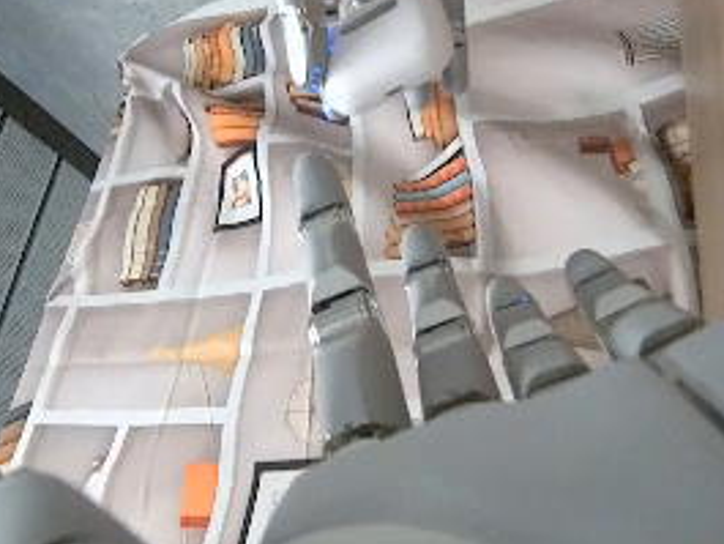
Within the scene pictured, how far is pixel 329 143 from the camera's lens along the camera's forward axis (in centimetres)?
84.1

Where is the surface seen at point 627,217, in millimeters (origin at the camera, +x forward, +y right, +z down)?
(647, 283, -55)

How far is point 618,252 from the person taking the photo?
638 mm

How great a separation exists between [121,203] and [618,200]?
2.329 feet

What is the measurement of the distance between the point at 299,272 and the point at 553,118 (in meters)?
0.359

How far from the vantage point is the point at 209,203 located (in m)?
0.886

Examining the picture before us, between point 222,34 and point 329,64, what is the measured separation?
0.851 m

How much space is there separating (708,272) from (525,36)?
1.299 ft

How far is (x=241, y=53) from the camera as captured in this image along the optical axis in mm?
1003

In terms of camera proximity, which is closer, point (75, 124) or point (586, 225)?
point (586, 225)

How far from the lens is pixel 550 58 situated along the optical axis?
77.9 centimetres

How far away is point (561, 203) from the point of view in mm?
687

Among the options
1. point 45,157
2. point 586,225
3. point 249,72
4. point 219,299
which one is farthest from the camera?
point 45,157

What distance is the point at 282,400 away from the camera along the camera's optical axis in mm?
699

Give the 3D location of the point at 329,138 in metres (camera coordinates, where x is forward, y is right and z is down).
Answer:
(0.853, -0.046, -0.175)

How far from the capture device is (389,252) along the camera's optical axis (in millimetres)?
719

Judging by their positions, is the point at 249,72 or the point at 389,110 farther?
the point at 249,72
